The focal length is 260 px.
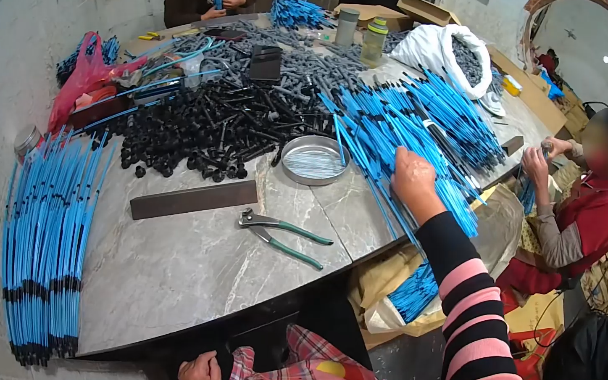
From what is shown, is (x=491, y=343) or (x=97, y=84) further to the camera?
(x=97, y=84)

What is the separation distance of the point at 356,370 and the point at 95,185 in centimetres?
67.2

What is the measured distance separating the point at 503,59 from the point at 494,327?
1.66 meters

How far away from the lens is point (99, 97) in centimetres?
51.4

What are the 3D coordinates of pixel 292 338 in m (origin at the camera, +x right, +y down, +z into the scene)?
(-0.031, 0.377, 0.582)

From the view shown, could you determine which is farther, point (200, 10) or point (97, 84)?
point (200, 10)

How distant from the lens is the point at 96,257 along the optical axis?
1.127 feet

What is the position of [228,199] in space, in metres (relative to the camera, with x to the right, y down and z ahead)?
(-0.131, 0.016, 0.438)

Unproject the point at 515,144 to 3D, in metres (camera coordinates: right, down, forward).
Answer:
(0.790, -0.179, 0.713)

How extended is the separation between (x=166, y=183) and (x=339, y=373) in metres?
0.51

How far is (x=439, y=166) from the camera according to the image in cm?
52.5

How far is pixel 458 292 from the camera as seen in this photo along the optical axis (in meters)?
0.30

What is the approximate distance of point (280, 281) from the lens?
38.2 centimetres

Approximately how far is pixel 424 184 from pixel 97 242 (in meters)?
0.61

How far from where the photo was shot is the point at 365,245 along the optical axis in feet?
1.44

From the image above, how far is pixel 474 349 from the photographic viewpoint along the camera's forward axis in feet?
0.65

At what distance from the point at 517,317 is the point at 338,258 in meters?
1.60

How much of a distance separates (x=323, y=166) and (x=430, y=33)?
0.79 m

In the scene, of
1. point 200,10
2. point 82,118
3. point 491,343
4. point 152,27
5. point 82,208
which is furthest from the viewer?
point 152,27

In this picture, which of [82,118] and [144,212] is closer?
[144,212]

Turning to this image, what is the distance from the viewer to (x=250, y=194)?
45.1 centimetres

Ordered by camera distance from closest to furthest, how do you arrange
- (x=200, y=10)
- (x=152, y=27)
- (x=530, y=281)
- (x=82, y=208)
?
(x=82, y=208) → (x=530, y=281) → (x=200, y=10) → (x=152, y=27)

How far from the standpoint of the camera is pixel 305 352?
52.2 cm
